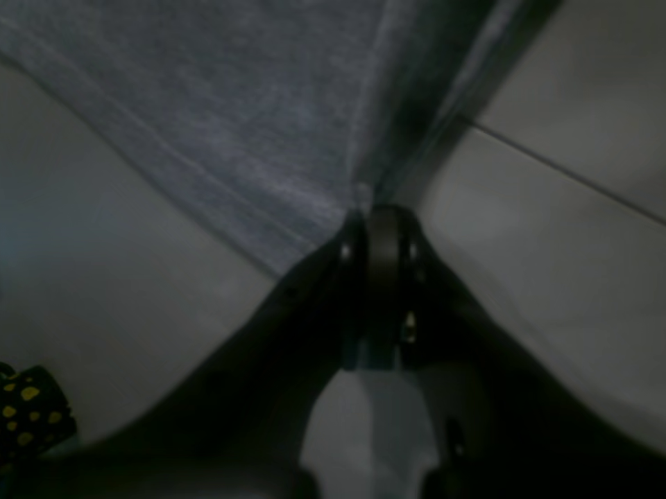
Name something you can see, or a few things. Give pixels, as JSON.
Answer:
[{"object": "T-shirt", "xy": [220, 104]}]

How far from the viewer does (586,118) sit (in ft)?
0.210

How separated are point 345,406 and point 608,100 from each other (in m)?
0.119

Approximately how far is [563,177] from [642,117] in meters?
0.016

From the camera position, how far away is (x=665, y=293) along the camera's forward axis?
6.6cm

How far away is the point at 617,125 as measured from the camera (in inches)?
2.42

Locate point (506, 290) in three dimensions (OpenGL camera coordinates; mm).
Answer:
(41, -10, -84)

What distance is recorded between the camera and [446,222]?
0.087 m

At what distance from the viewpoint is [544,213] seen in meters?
0.074

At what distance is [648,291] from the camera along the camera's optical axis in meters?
0.067

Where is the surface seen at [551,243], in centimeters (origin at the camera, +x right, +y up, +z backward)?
(4.6, 0.1, -7.5)

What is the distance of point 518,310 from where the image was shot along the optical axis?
0.275ft

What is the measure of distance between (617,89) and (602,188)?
17 millimetres

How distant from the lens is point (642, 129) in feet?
0.196
